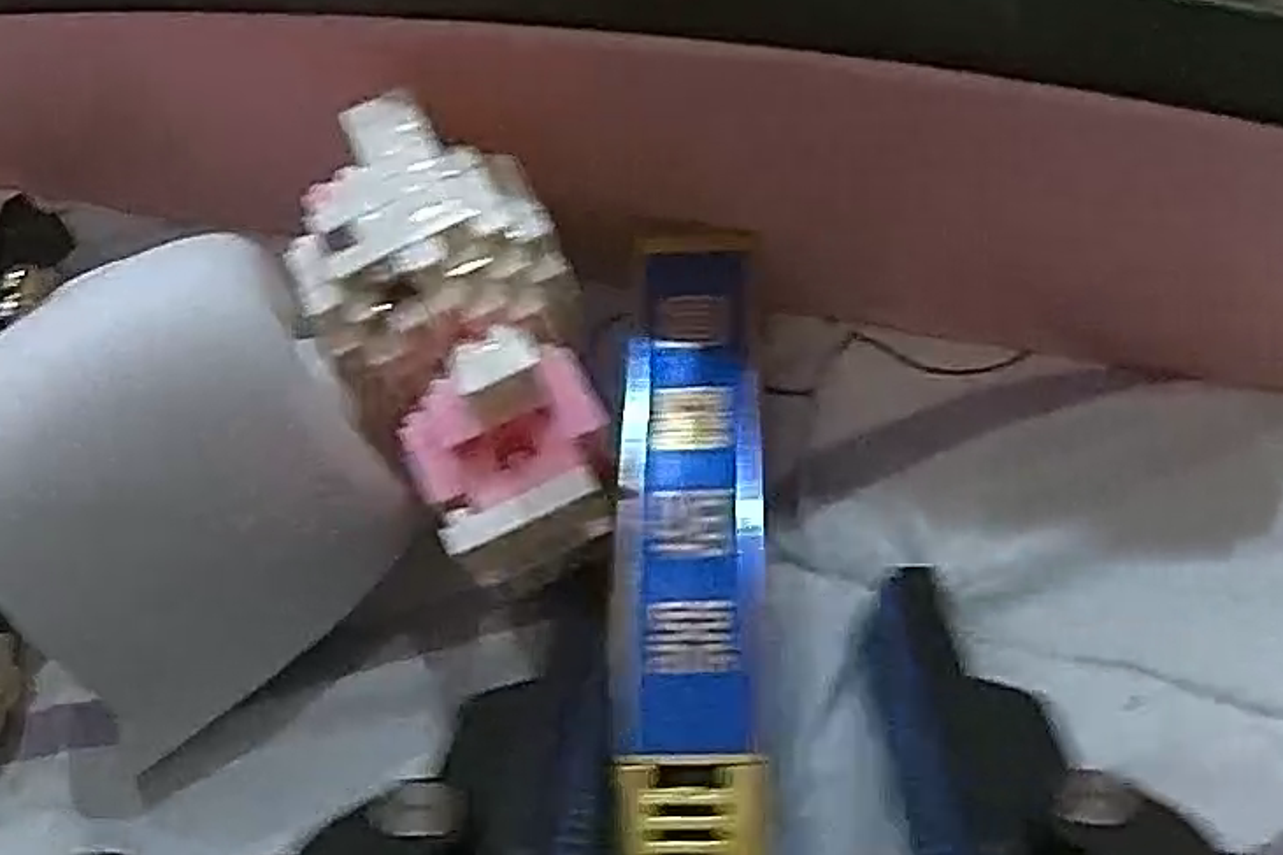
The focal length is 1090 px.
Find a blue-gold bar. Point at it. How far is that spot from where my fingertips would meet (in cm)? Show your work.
Where the fingertips would meet: at (754, 632), depth ≈ 12.9 cm
Blue-gold bar: at (692, 443), depth ≈ 11.6 cm
Ahead = object depth - fingertip depth = 11.6 - 12.9 = -1.3 cm
Right of the fingertips ≈ -0.7 cm
Down from the fingertips ≈ -2.5 cm
Distance = sqrt(ahead^2 + right^2 + down^2) = sqrt((-1.3)^2 + (-0.7)^2 + (-2.5)^2) = 2.9 cm
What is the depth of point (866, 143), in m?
0.116
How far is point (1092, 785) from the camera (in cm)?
8.0
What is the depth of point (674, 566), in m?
0.108
